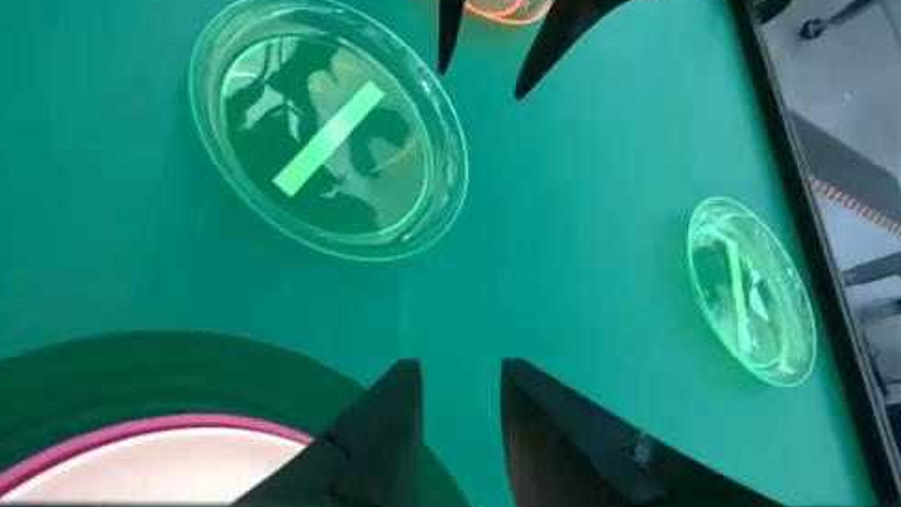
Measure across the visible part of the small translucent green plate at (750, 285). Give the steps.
True span ≈ 15.7 cm
Opposite edges: (705, 202), (795, 383)
Apparent span = sqrt((795 - 705)^2 + (383 - 202)^2) = 202 px
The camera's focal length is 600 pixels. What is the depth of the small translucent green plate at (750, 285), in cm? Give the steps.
Distance = focal length * true span / apparent span = 600 * 15.7 / 202 = 46.6 cm
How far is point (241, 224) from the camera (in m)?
0.268
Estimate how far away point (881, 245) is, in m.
2.852
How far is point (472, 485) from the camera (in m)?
0.284
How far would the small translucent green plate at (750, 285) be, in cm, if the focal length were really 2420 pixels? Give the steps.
Distance = focal length * true span / apparent span = 2420 * 15.7 / 202 = 188.1 cm
